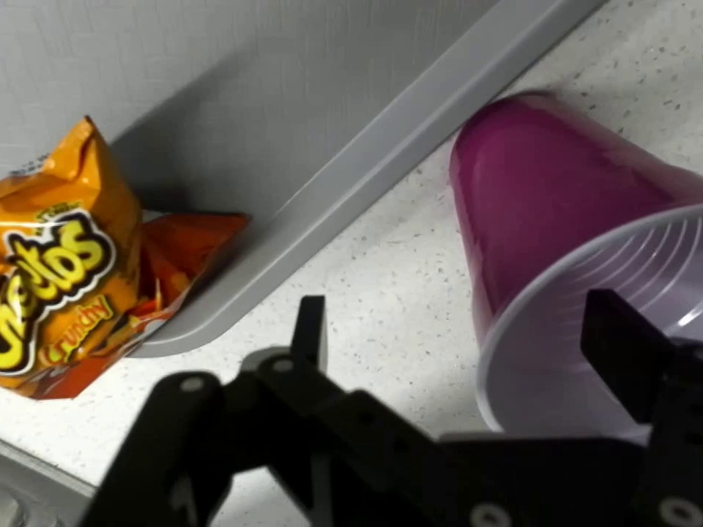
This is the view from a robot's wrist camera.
1. Please give distance of the spot at pixel (671,501) from the orange snack bag located at (44,285). Report lengths in cm. Format: JSON
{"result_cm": 16.8}
2. Tell me: the spot at pixel (677,470) or the orange snack bag located at (44,285), which is nearer the camera? Format: JSON
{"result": "spot at pixel (677,470)"}
3. Estimate how far from the lens the spot at pixel (136,227) is. Report lengths in cm. Format: JSON
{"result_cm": 17.0}
4. how far is it the spot at pixel (677,470) to the spot at pixel (604,118)
Report lengths in cm. Format: JSON
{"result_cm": 16.7}
